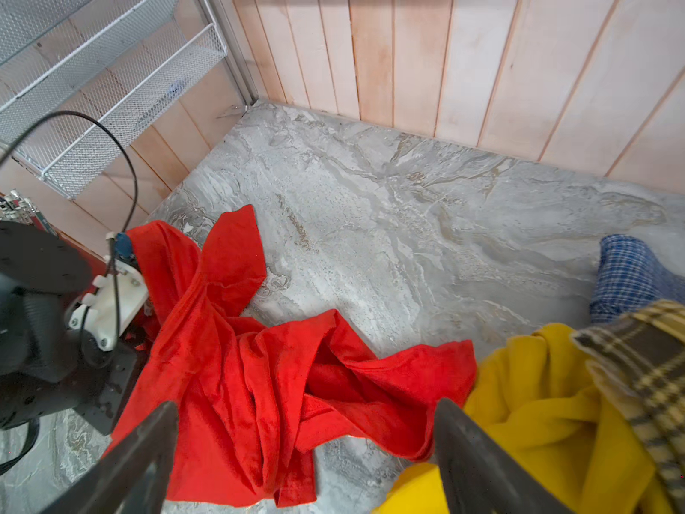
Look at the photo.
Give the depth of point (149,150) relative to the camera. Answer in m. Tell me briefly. The depth of point (149,150) is 0.518 metres.
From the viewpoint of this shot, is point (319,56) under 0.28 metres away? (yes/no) no
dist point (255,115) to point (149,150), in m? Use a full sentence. The real-world distance between point (255,115) and point (149,150) is approximately 0.220 metres.
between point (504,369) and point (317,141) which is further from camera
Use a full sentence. Of the two, point (504,369) and point (317,141), the farther is point (317,141).
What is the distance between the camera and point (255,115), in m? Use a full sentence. From the look of it, point (255,115) is 0.577 metres from the camera.
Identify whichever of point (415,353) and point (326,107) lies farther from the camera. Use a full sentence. Between point (415,353) and point (326,107), the one lying at greater depth is point (326,107).
